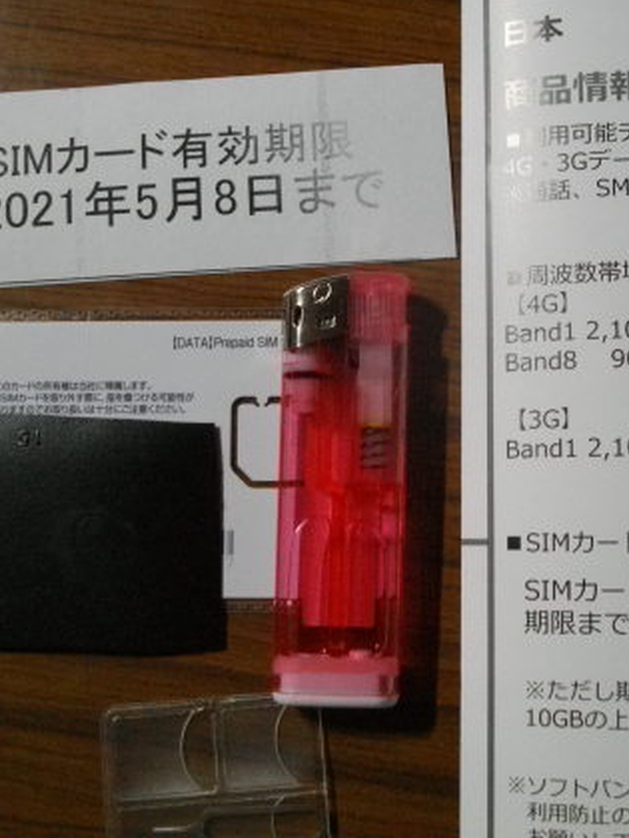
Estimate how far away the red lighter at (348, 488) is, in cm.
21.6
